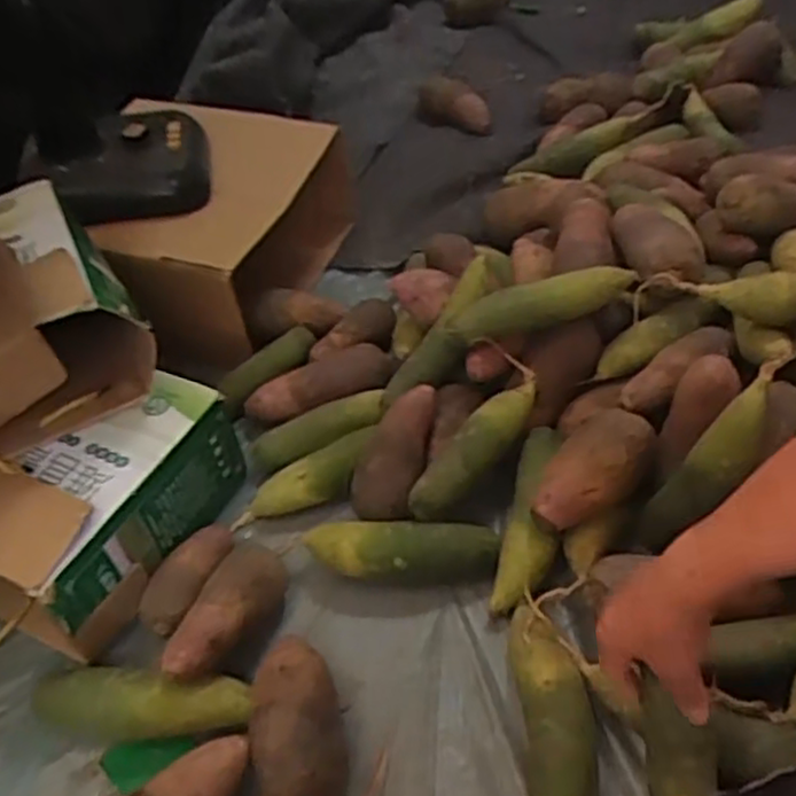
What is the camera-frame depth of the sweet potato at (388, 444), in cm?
86.4
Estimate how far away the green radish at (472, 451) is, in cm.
85.7
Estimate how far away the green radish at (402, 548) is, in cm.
81.9
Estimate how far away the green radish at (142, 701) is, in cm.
73.3
